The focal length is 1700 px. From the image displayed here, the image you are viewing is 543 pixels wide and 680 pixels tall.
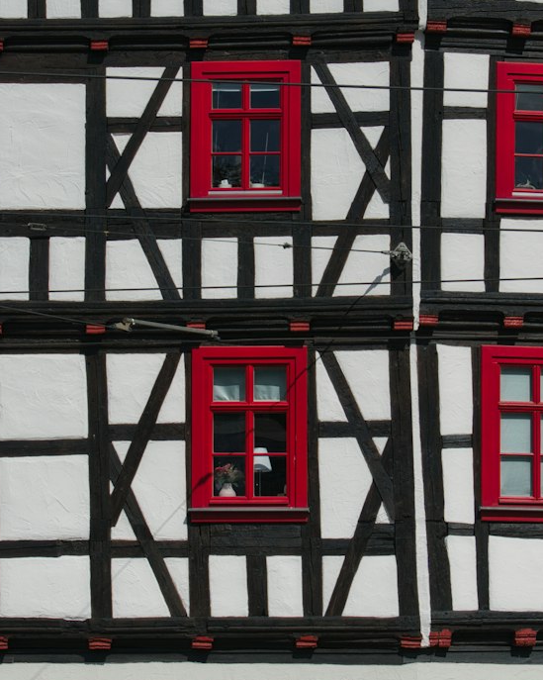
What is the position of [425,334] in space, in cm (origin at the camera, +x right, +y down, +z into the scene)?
(166, -6, 1830)

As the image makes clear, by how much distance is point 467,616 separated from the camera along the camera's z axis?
17855 mm

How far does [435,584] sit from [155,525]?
3046 mm

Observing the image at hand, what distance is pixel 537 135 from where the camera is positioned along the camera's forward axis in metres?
18.9

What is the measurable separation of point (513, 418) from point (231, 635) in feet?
12.6

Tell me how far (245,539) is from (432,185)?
4341mm

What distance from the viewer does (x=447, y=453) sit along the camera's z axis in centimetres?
1816

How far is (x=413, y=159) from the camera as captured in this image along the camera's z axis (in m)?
18.5

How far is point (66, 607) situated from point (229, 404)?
2773 mm

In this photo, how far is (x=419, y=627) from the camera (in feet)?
58.4

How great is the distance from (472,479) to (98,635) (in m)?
4.31

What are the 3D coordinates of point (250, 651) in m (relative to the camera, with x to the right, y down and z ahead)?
(-0.22, 3.30, 17.90)

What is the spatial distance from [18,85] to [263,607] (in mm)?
6328

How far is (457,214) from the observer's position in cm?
1853

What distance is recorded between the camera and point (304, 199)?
18.5 m

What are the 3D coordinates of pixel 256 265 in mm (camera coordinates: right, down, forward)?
(-161, -807, 18510)

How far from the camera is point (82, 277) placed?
18.5 meters

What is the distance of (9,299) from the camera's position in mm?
18530
